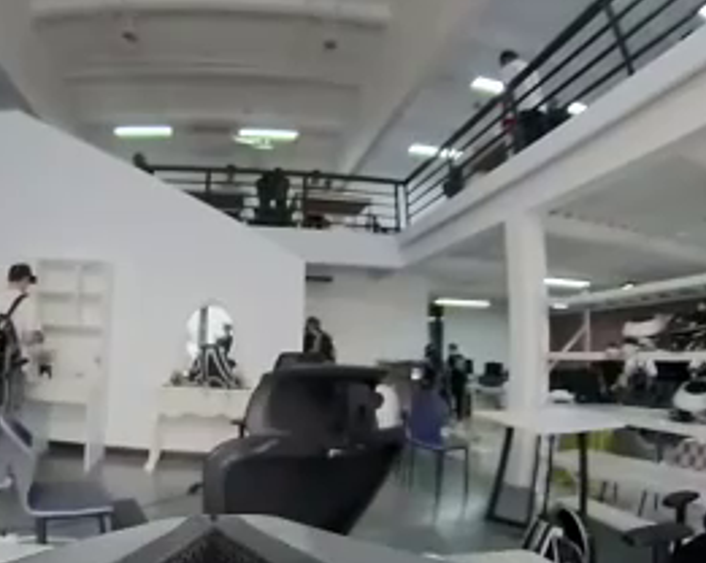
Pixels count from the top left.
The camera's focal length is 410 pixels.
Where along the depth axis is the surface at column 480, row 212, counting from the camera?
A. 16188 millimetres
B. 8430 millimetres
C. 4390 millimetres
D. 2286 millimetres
C. 4390 millimetres

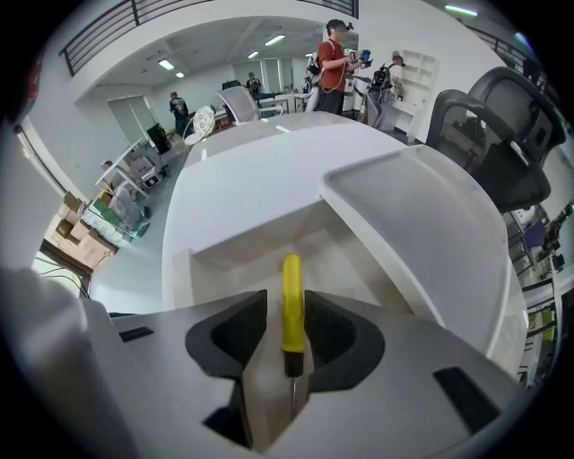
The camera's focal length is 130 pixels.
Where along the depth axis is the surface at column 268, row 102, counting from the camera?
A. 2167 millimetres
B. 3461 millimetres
A. 2167 millimetres

